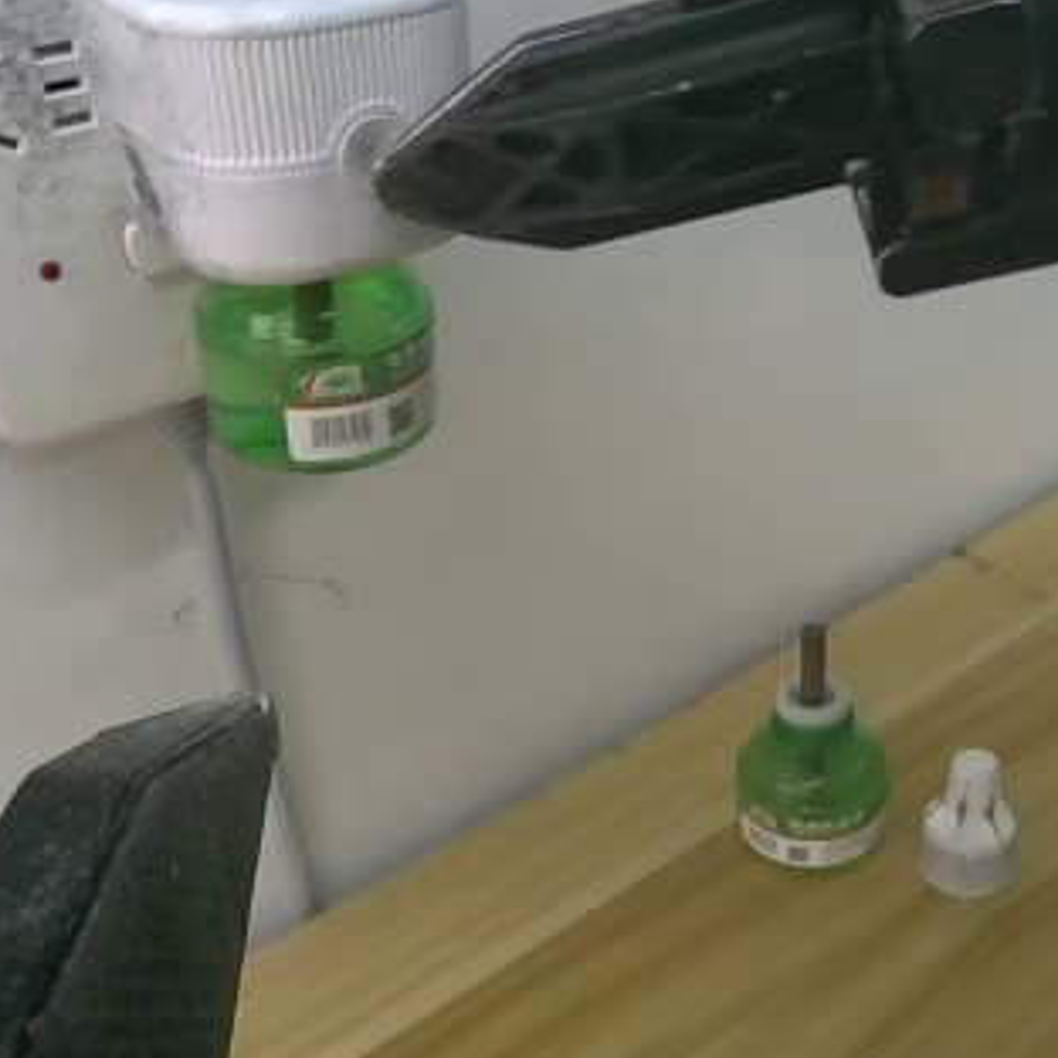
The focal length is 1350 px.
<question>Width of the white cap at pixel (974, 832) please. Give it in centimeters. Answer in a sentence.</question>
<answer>Measured across, the white cap at pixel (974, 832) comes to 2.6 cm.</answer>
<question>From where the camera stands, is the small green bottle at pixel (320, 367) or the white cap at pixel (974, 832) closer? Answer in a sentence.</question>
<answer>Between the small green bottle at pixel (320, 367) and the white cap at pixel (974, 832), the lens is nearest to the small green bottle.</answer>
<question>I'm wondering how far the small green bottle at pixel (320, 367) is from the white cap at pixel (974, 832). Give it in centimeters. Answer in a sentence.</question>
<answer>Measured point to point, the white cap at pixel (974, 832) and the small green bottle at pixel (320, 367) are 23.0 cm apart.</answer>
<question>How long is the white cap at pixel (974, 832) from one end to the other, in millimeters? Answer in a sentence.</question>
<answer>The estimate for the length of the white cap at pixel (974, 832) is 39 mm.</answer>
